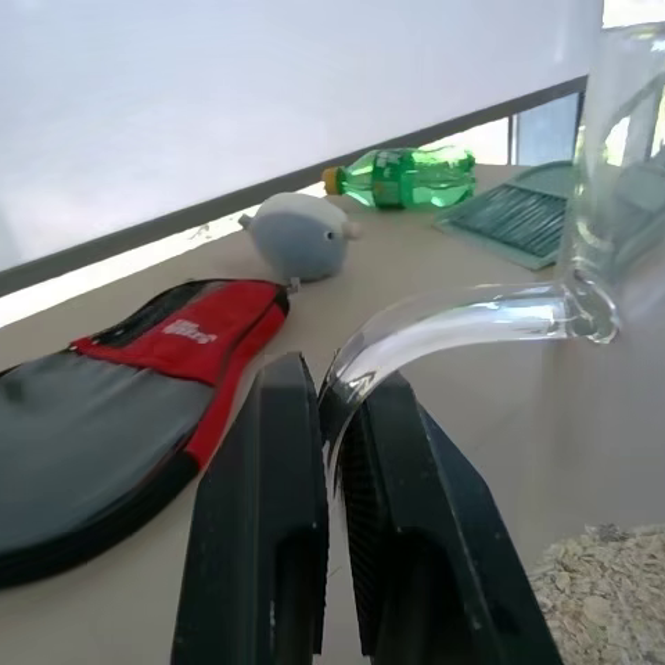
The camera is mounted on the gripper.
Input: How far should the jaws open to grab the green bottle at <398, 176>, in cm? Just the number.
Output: 6.0
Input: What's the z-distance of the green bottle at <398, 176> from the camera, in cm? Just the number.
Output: 56.0
